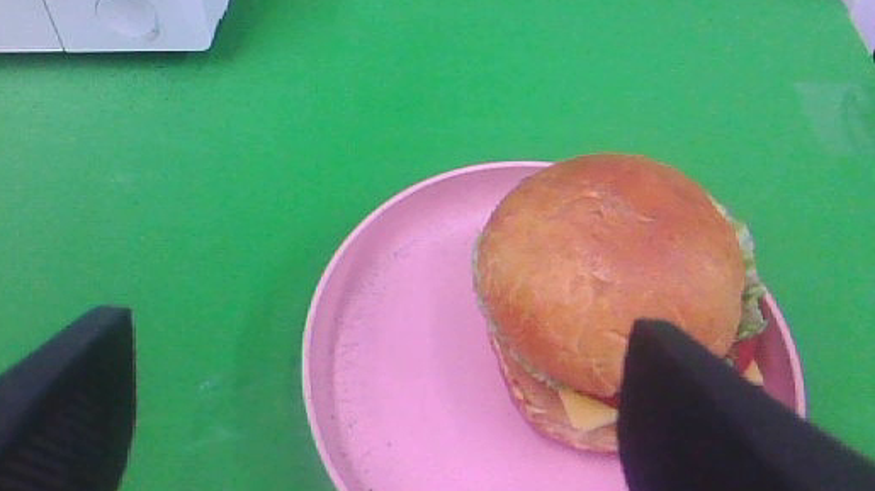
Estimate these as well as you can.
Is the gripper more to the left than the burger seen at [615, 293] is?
yes

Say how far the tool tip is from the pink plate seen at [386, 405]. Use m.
about 0.261m

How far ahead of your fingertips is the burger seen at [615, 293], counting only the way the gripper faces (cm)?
about 16.1cm

